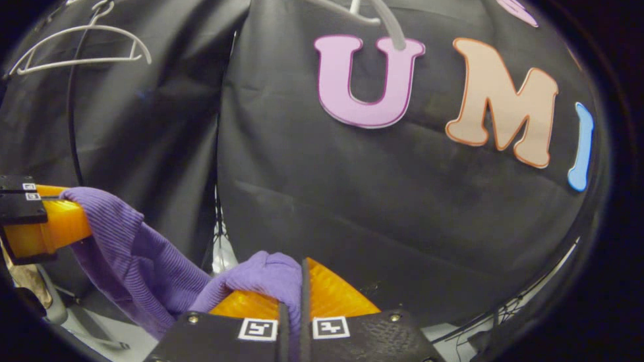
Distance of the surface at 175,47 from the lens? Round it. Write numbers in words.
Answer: Sixteen inches
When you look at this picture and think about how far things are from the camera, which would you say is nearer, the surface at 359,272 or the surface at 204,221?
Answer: The surface at 359,272
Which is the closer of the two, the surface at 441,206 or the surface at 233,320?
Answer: The surface at 233,320
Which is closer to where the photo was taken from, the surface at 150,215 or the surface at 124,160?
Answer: The surface at 124,160
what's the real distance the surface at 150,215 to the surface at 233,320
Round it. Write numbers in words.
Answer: Twenty-eight inches
